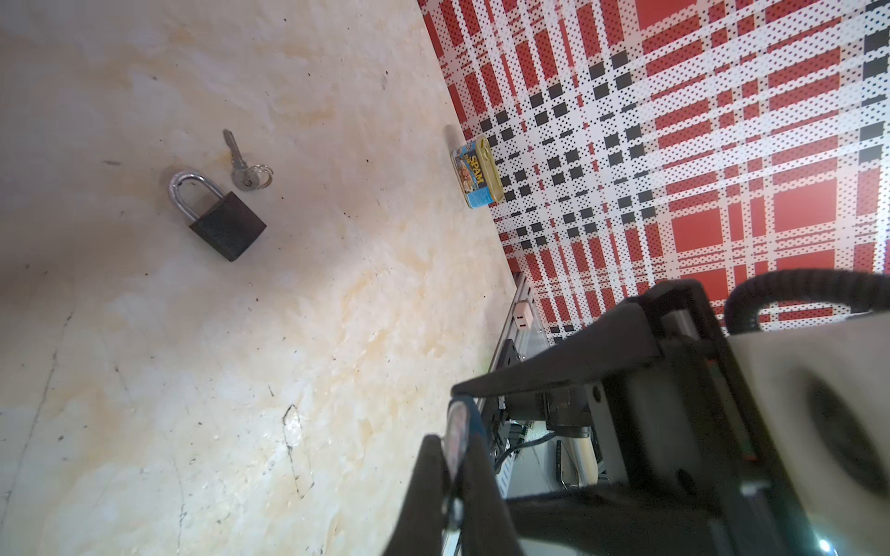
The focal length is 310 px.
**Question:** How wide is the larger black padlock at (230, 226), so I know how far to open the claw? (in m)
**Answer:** 0.029 m

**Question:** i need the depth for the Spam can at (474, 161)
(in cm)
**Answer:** Looks like 49.4 cm.

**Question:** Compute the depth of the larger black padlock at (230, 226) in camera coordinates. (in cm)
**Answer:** It's about 19.2 cm away.

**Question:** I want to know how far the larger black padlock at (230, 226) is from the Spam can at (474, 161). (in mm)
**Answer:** Just about 375 mm.

